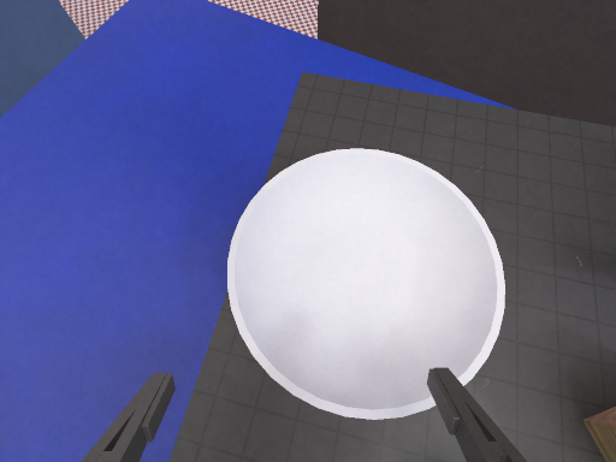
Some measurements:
For point (64, 214) versus point (480, 279), closer to the camera is point (480, 279).
The bowl at (365, 282) appears at a camera distance of 0.147 meters.
Straight-line distance, the bowl at (365, 282) to point (43, 369): 0.147 meters.
From the viewpoint of this photo, point (182, 454) is 0.126 meters away.
